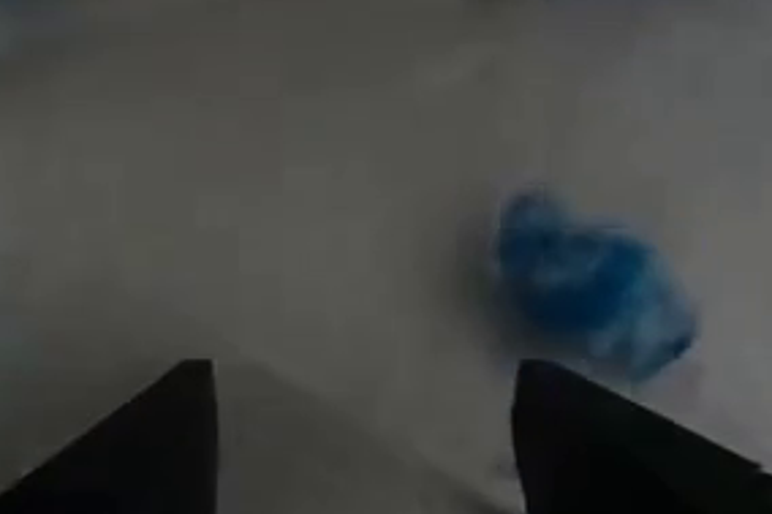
i wonder if the blue-wrapped lollipop at (588,284) is wider than 3.2 cm
Answer yes or no.
No
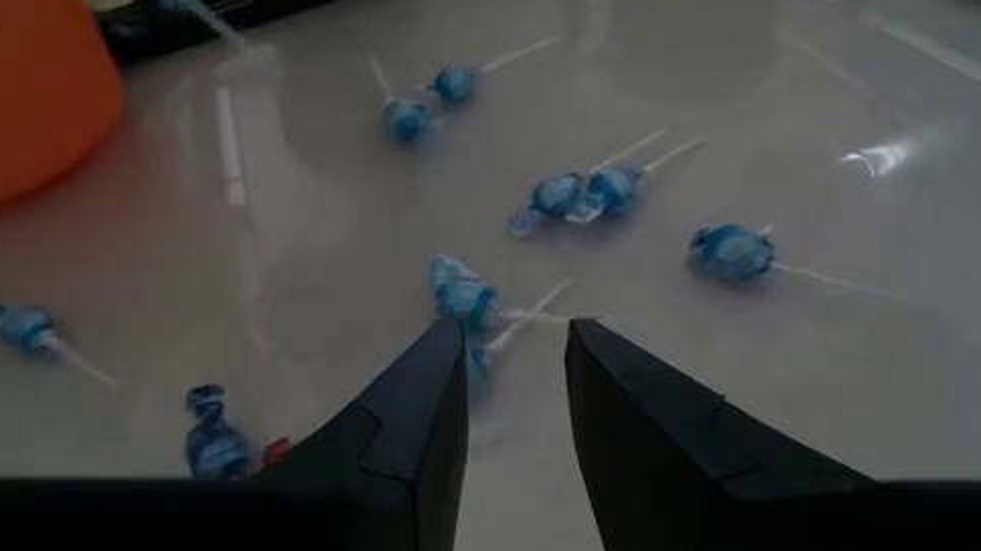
i wonder if the small blue-wrapped candy at (733,253) is wider than 7 cm
Answer yes or no.
No
